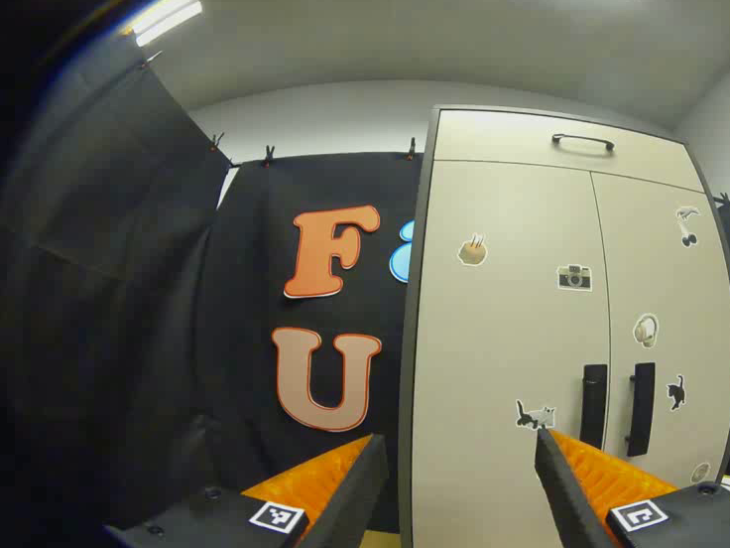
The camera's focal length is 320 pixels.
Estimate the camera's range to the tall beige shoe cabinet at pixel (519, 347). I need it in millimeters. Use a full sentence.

In camera coordinates, the tall beige shoe cabinet at pixel (519, 347) has a depth of 331 mm.

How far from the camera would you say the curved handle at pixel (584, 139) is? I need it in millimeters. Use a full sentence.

The z-distance from the camera to the curved handle at pixel (584, 139) is 418 mm.

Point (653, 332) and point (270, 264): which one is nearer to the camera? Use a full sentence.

Between point (653, 332) and point (270, 264), the one more in the foreground is point (653, 332).

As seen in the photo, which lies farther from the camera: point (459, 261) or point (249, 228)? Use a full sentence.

Between point (459, 261) and point (249, 228), the more distant from the lens is point (249, 228).

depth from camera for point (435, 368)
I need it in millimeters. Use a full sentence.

Point (435, 368) appears at a camera distance of 353 mm.

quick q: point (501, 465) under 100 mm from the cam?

no

